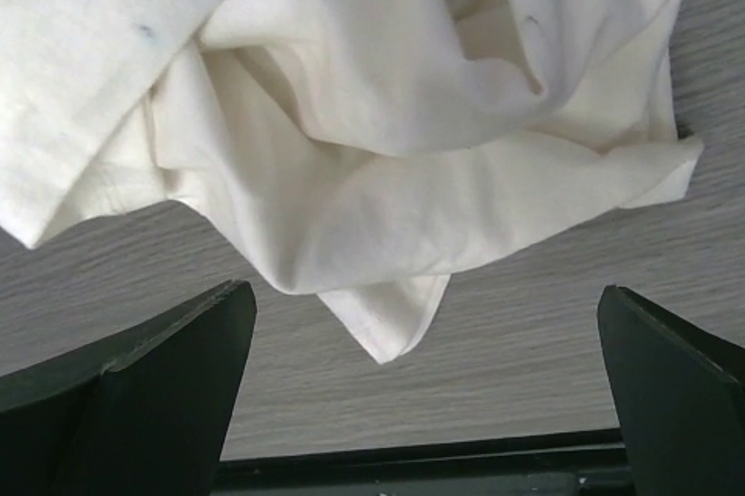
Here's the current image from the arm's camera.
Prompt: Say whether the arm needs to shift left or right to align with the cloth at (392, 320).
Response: Left.

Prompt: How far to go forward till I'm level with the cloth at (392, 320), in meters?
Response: 0.043m.

